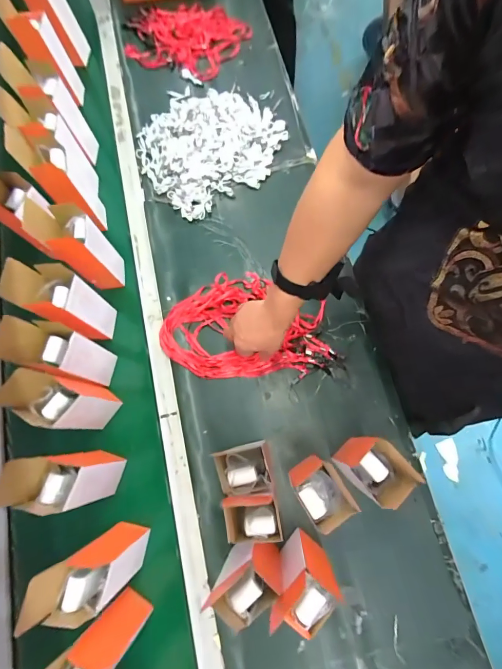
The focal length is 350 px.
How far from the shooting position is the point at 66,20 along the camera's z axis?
0.88 m

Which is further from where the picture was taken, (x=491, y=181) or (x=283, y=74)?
(x=283, y=74)

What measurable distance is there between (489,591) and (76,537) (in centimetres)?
138.9

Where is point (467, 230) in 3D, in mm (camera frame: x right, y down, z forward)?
(184, -88, 300)

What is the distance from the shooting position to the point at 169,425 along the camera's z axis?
68.1cm

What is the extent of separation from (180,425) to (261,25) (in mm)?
1029

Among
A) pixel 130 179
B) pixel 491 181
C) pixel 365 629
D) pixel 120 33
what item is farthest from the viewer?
pixel 120 33

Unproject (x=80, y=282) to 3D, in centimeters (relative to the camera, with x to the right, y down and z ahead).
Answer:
(-29.0, -8.9, 60.5)

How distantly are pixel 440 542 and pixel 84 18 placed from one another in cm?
147.7

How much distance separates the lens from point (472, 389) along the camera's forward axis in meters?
0.72

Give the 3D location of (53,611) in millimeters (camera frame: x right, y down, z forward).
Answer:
(-248, 346, 444)

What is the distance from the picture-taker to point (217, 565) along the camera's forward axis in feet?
1.94

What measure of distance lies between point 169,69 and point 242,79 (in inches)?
8.29

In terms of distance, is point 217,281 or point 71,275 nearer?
point 71,275

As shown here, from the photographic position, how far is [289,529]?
2.003 ft

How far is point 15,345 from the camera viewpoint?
0.55m

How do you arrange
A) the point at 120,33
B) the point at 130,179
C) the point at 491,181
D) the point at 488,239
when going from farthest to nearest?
1. the point at 120,33
2. the point at 130,179
3. the point at 488,239
4. the point at 491,181

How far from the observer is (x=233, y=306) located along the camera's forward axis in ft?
2.36

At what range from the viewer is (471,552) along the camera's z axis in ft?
4.17

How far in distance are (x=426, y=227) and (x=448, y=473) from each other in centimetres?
128.1

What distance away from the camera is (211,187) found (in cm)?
80.3

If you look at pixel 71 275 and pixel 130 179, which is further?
pixel 130 179

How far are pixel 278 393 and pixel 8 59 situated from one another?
0.80m
